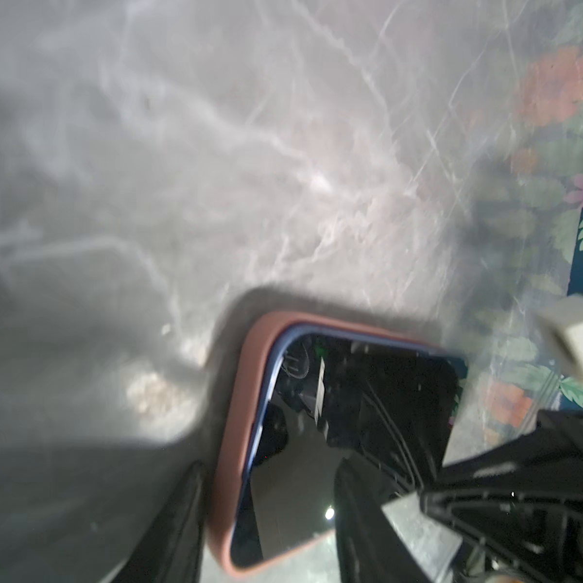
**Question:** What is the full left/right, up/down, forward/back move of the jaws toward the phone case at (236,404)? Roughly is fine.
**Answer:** Left by 1cm, then up by 2cm, then forward by 1cm

